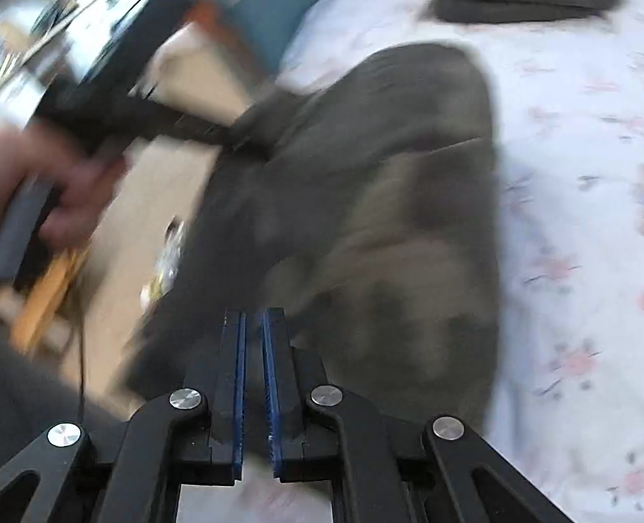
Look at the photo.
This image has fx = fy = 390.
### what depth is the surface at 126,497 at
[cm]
5.1 cm

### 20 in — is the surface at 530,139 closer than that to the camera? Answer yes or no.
Yes

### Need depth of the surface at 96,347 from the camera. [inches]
47.1 in

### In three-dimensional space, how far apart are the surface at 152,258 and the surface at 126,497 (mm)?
1388 mm

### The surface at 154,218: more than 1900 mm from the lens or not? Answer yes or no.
No

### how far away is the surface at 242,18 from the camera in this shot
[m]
0.473 m

